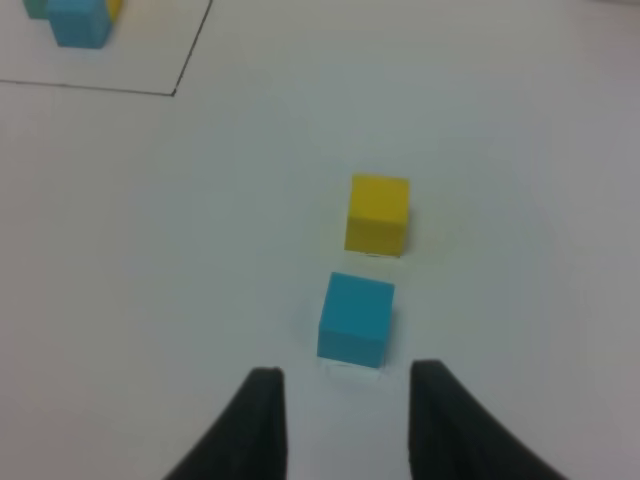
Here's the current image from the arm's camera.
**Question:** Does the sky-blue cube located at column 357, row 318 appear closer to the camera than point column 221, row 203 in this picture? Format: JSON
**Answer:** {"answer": true}

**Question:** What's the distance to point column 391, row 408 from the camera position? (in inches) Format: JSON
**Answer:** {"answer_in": 14.4}

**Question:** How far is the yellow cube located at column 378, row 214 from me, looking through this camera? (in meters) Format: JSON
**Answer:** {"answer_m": 0.413}

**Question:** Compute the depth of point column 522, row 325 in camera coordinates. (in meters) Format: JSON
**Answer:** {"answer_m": 0.406}

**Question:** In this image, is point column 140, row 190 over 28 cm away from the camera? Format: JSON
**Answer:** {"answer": true}

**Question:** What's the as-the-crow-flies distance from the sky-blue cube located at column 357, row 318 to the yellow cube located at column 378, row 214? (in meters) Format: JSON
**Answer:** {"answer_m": 0.082}

